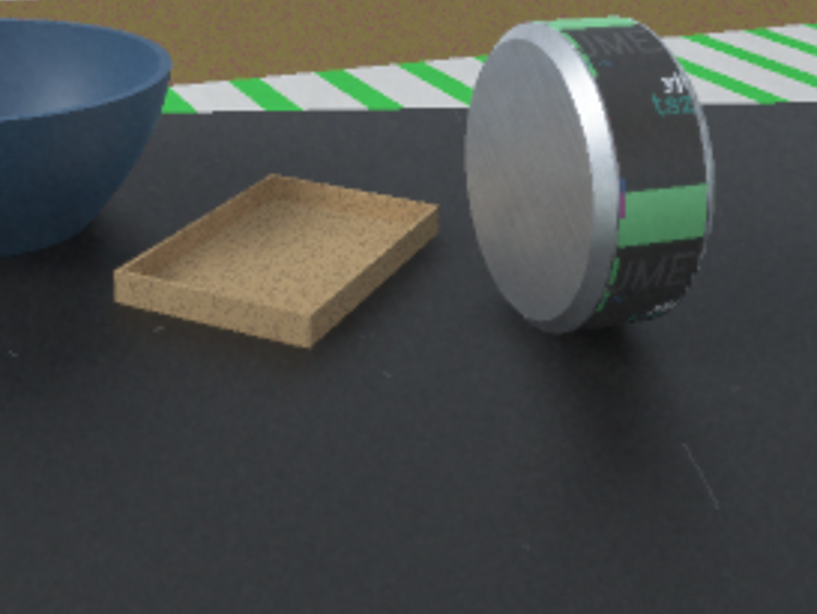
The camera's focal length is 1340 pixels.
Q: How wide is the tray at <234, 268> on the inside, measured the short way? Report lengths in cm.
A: 6
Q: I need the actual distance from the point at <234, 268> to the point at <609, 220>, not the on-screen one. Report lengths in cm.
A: 13
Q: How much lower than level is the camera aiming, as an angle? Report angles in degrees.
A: 26
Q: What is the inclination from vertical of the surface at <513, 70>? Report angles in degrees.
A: 0
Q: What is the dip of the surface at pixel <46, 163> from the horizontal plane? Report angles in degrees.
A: 69
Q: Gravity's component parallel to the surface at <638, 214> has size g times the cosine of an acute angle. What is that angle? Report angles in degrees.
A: 7
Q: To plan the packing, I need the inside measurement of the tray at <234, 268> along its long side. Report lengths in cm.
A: 9
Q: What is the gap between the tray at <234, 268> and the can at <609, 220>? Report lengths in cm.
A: 2
